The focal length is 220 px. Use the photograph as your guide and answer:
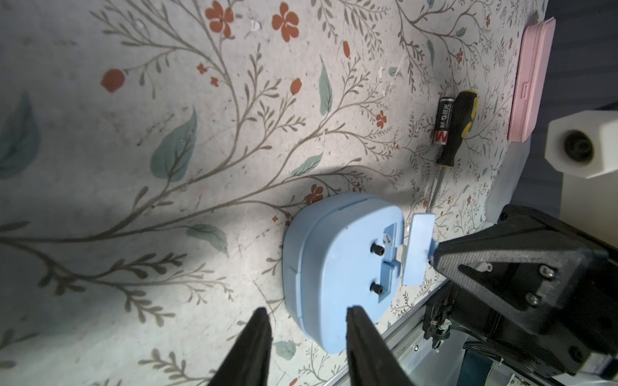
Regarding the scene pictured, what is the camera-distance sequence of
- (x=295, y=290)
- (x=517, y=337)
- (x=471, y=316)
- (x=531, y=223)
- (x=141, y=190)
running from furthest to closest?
(x=471, y=316) > (x=517, y=337) > (x=531, y=223) > (x=295, y=290) > (x=141, y=190)

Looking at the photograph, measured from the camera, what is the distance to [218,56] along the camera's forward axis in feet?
0.32

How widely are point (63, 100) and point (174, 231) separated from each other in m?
0.06

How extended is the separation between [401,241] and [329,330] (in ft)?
0.26

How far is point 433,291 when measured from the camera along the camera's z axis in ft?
1.19

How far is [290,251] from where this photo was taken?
0.439 feet

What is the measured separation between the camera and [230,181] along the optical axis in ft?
0.37

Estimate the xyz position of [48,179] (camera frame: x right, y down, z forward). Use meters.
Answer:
(-0.087, -0.004, 0.073)

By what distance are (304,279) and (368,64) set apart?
14.4 centimetres

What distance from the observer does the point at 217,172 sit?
107 mm

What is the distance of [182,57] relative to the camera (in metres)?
0.09

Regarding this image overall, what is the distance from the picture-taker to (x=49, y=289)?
0.255 ft

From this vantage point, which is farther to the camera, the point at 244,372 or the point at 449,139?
the point at 449,139

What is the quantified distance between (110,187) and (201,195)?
3.3cm

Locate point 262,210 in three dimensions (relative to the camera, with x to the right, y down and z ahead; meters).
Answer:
(-0.027, 0.010, 0.128)

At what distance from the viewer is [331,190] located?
0.531 ft

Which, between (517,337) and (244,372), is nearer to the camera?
(244,372)

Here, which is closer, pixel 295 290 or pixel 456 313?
pixel 295 290

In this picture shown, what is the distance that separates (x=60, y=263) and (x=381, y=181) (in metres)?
0.20

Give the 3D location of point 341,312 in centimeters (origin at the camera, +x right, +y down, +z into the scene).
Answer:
(1.9, 6.7, 13.3)

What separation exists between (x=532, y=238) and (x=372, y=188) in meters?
0.11

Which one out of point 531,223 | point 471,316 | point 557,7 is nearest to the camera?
point 531,223

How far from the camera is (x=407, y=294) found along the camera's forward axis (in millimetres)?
295
